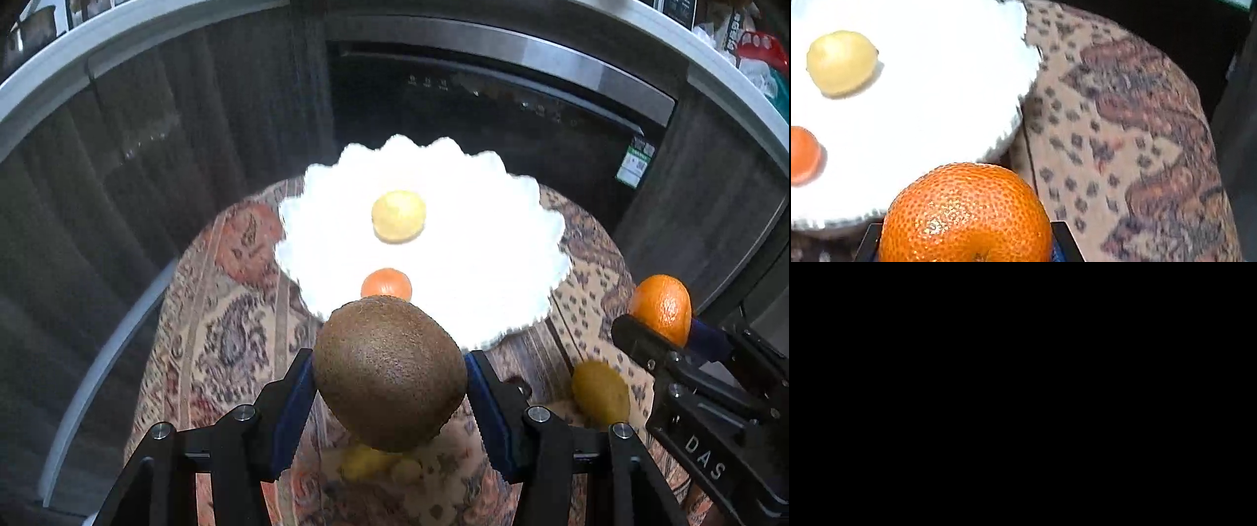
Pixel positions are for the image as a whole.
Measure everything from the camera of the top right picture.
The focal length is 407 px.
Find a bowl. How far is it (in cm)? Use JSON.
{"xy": [960, 42], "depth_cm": 35.6}
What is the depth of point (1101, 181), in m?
0.279
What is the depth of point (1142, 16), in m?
0.425
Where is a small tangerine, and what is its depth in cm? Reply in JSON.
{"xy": [791, 153], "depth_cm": 27.1}
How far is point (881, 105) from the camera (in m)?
0.341
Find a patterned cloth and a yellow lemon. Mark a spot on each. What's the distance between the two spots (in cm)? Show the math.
Patterned cloth: at (1131, 134), depth ~ 30.3 cm
Yellow lemon: at (840, 62), depth ~ 32.3 cm
Difference across the image ~ 24.2 cm
Depth difference = 32.3 - 30.3 = 2.0 cm
Total distance = sqrt(difference across the image**2 + depth difference**2) = sqrt(24.2**2 + 2.0**2) = 24.3 cm
